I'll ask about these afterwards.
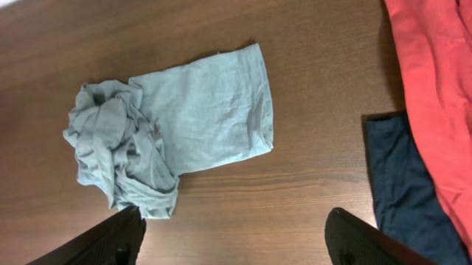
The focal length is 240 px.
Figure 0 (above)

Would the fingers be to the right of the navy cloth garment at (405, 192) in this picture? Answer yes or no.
no
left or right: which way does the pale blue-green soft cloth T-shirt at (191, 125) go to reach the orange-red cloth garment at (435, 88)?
right
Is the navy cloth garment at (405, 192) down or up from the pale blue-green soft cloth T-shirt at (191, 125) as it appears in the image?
down
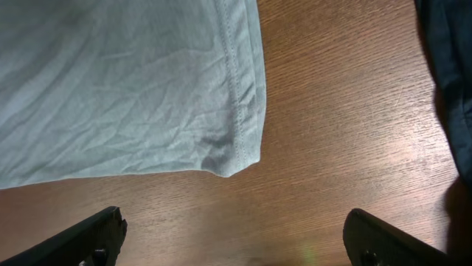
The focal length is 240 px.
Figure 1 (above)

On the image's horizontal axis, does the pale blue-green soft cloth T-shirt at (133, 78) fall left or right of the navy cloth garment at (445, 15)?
left
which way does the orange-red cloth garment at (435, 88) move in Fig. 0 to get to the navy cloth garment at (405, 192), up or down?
down
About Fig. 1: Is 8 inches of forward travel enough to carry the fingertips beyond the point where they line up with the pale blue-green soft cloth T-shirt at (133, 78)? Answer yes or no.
yes
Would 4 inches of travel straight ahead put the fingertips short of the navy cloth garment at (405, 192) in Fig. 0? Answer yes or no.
yes
